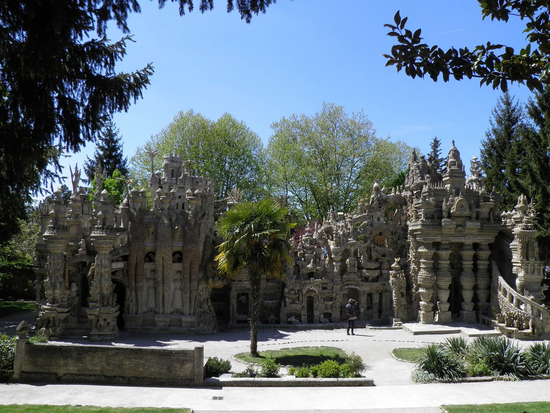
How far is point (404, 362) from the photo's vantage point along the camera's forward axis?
16.4 meters

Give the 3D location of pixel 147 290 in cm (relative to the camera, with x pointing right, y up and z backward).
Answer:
(-649, -428, -2238)

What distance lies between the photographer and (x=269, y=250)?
17.1 meters

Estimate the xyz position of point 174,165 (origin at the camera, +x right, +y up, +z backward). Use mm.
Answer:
(-6494, 2656, -28443)

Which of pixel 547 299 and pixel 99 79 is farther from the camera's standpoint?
pixel 547 299

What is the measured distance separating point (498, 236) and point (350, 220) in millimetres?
7633

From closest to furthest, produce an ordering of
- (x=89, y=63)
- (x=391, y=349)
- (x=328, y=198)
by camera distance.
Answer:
(x=89, y=63), (x=391, y=349), (x=328, y=198)

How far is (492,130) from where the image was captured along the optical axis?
3715 cm

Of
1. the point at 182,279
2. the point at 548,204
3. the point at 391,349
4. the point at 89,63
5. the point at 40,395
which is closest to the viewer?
the point at 89,63

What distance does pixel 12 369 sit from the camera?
13.5m

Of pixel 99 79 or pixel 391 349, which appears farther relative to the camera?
pixel 391 349

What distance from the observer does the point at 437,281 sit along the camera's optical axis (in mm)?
22149

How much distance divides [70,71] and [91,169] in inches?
1656

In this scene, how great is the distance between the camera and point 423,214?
2231cm

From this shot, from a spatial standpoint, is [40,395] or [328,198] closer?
[40,395]

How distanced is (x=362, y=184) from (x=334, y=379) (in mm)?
28063

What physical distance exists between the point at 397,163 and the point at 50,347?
120 ft

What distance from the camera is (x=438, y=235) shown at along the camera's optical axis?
22.1 metres

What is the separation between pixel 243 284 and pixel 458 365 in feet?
40.0

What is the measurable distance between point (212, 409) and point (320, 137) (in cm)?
3176

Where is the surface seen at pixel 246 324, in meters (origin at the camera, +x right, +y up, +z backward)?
(-1.53, -6.44, -23.92)

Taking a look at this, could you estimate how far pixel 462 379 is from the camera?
13689mm

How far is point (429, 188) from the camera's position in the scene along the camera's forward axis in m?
22.7
